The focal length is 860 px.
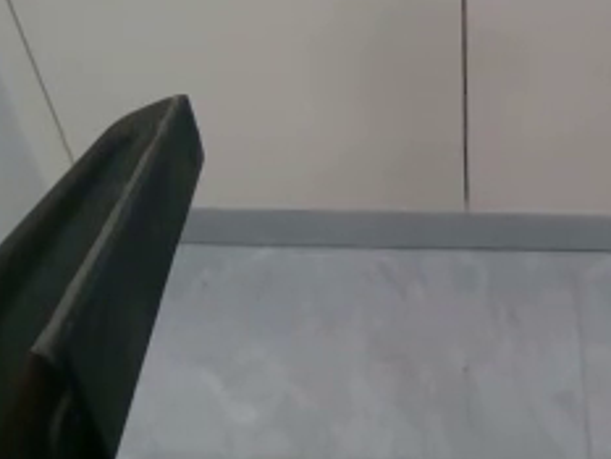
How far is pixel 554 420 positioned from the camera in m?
0.843

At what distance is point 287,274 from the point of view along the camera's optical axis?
1.054m

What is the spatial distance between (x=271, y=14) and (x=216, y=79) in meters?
0.100

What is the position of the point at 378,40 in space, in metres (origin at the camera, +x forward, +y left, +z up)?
(0.778, -0.069, 0.176)

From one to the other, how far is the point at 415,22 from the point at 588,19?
157 millimetres

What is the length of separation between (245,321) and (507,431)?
32.9 centimetres

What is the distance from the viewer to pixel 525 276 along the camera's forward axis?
0.996 meters

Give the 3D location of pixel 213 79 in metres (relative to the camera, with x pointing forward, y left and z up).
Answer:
(0.845, 0.087, 0.147)

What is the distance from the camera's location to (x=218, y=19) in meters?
0.793

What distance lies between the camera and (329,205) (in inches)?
37.33

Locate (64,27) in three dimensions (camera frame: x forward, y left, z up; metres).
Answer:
(0.829, 0.222, 0.191)

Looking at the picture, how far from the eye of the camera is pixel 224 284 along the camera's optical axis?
3.466 ft

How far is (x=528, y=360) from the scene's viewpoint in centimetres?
90.2

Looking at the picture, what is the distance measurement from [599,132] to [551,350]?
251 mm

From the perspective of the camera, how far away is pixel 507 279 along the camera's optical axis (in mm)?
997

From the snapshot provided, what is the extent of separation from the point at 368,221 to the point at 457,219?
4.26 inches

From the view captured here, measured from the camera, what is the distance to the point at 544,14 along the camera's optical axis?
0.723m

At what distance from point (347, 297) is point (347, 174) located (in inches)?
6.84
